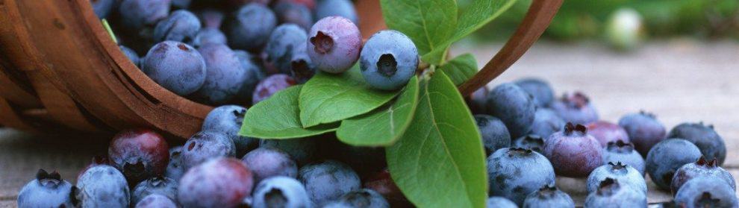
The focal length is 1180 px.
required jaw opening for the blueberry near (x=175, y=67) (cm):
1.6
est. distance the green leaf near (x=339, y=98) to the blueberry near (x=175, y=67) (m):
0.047
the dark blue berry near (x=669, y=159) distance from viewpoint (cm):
31.4
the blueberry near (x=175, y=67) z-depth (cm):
30.4
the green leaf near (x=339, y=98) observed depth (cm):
28.7
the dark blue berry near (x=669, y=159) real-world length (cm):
1.4
